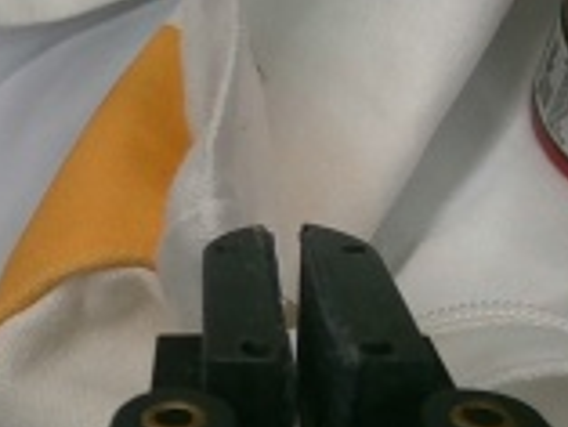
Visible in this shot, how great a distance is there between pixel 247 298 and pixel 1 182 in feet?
0.502

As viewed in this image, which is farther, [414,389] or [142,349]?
[142,349]

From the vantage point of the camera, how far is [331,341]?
85 millimetres

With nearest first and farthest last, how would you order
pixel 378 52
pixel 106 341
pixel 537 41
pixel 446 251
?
pixel 106 341 → pixel 378 52 → pixel 446 251 → pixel 537 41

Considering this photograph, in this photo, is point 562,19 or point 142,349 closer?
point 142,349

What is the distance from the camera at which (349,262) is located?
3.95 inches

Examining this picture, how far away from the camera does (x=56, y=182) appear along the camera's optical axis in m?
0.152

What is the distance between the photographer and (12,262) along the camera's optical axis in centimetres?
12.9

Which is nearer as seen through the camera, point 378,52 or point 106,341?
point 106,341

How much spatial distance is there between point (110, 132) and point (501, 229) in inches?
3.99

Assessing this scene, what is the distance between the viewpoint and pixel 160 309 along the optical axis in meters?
0.123

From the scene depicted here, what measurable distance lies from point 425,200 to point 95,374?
11.6cm

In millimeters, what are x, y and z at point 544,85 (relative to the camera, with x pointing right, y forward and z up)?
(64, 206, 32)

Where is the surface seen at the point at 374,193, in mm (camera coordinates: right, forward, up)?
(18, 169, 4)

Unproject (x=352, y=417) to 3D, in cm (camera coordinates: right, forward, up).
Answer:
(0.7, 7.9, -2.1)

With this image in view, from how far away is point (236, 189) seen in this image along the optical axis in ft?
0.398

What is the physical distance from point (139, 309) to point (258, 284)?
0.035 m

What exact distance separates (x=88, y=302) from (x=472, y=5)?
0.361 feet

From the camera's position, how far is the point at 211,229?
0.112 meters

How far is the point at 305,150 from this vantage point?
17.2cm

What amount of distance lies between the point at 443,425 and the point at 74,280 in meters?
0.060

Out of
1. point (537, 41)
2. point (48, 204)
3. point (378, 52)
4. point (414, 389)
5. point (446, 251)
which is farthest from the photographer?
point (537, 41)

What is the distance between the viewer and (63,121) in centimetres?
23.0
